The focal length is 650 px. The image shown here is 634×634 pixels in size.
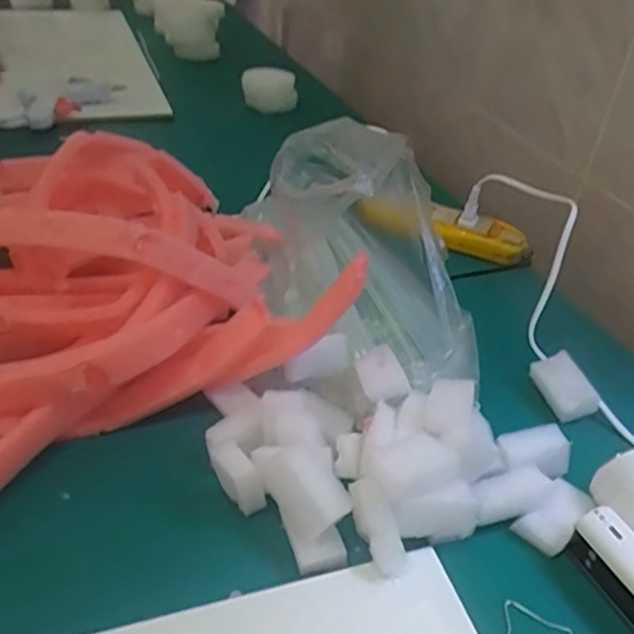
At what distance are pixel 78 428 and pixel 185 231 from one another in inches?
6.35

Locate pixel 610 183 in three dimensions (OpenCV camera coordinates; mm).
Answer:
(339, -154, 753)

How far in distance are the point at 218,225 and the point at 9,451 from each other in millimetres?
261

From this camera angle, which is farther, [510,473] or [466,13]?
[466,13]

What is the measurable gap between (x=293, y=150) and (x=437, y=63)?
56.9cm

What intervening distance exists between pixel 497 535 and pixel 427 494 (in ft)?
0.248

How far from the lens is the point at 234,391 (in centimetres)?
47.9

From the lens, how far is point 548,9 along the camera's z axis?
0.807m

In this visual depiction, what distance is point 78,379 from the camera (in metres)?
0.426

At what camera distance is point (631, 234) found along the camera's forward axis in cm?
74.7

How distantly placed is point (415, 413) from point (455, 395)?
0.029 meters

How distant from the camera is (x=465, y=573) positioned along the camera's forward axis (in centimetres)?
39.5

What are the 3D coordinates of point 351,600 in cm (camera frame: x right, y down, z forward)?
(1.9, 15.8, 36.4)

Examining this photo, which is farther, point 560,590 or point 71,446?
point 71,446

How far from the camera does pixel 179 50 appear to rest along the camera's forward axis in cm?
114.5

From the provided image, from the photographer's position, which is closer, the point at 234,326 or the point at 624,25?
the point at 234,326

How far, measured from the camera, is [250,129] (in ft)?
3.177

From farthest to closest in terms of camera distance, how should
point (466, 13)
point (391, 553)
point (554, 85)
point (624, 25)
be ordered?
point (466, 13), point (554, 85), point (624, 25), point (391, 553)

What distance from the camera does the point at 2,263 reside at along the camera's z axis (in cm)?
55.0

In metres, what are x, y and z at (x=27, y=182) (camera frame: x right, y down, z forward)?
(-0.247, -0.115, 0.556)

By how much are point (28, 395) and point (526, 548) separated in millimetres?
335

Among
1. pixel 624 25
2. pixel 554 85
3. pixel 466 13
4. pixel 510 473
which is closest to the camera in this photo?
pixel 510 473

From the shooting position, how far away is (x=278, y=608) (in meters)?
0.355
